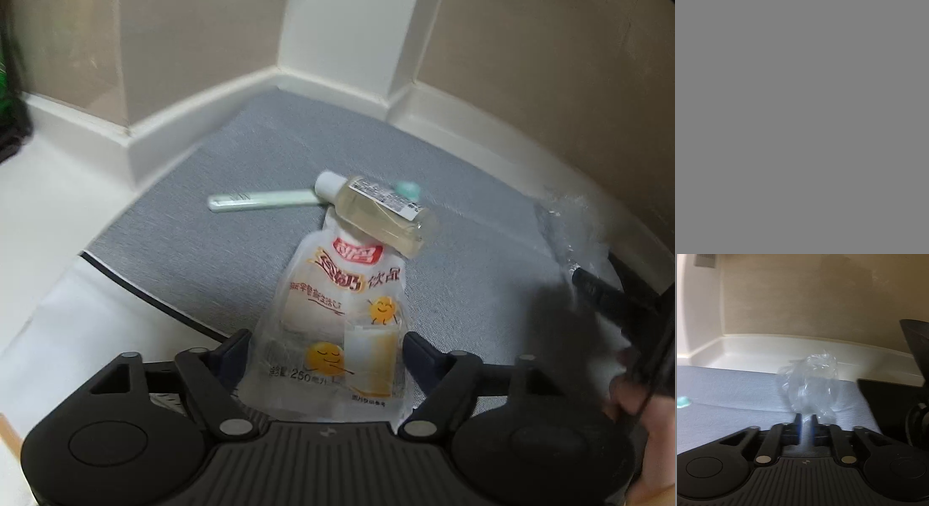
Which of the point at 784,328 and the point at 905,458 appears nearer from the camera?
the point at 905,458

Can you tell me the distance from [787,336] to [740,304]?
0.511 ft

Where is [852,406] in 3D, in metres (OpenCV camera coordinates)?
(0.068, 0.037, 0.188)

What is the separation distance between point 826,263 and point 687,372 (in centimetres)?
38.4

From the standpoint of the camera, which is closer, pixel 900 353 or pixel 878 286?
pixel 878 286

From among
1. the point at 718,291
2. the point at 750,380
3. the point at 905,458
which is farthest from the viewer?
the point at 718,291

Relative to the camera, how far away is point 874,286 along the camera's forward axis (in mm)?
259

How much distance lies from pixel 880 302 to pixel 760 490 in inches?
15.12

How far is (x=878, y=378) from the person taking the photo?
0.978 feet

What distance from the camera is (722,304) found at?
313mm

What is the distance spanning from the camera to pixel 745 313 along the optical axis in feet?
1.069

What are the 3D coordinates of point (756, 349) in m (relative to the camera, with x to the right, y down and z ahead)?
(-0.120, -0.079, 0.358)

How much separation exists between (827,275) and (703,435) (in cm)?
37.2

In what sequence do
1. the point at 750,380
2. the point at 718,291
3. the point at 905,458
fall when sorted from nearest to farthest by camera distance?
the point at 905,458, the point at 750,380, the point at 718,291

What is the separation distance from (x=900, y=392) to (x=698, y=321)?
0.467m

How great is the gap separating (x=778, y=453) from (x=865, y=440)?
0.047 meters

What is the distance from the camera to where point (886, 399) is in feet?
0.726

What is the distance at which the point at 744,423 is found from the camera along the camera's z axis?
161 mm

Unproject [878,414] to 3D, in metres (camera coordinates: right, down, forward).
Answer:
(0.112, 0.051, 0.189)

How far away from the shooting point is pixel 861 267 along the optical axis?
0.793ft

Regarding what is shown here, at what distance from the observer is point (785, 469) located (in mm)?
50

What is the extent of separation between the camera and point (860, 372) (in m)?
0.320
